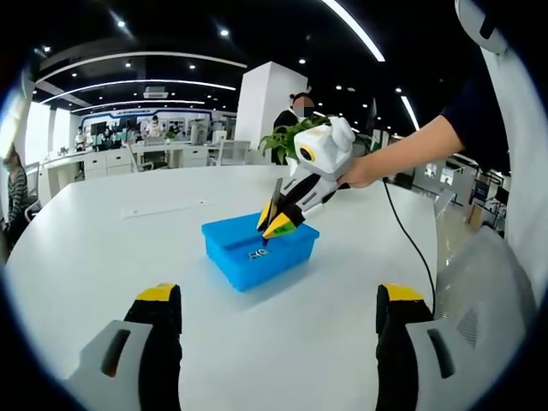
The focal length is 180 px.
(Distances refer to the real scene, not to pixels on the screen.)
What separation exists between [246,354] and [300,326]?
2.86 inches

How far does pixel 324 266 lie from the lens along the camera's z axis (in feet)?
0.98

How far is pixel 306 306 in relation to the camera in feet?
0.69

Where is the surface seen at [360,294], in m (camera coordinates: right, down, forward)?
(0.126, 0.136, 0.232)

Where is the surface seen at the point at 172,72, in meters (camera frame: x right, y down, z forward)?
(-2.718, -3.468, 3.121)

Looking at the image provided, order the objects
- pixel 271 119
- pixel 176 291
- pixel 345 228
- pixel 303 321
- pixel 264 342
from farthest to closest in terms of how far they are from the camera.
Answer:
pixel 271 119 > pixel 345 228 > pixel 303 321 > pixel 264 342 > pixel 176 291

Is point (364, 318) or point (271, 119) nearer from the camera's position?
point (364, 318)

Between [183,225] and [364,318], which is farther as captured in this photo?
[183,225]

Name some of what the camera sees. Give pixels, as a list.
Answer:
- container (245, 258)

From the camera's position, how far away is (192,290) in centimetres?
20.4

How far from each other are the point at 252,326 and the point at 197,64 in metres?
4.89

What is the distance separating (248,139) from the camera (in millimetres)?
3352

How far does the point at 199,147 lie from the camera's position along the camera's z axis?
2.43m

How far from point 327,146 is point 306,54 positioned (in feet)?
11.98

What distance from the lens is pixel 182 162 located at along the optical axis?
7.693 feet

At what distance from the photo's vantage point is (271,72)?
2714mm

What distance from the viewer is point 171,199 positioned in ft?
1.59

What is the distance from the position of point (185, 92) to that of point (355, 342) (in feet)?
20.86
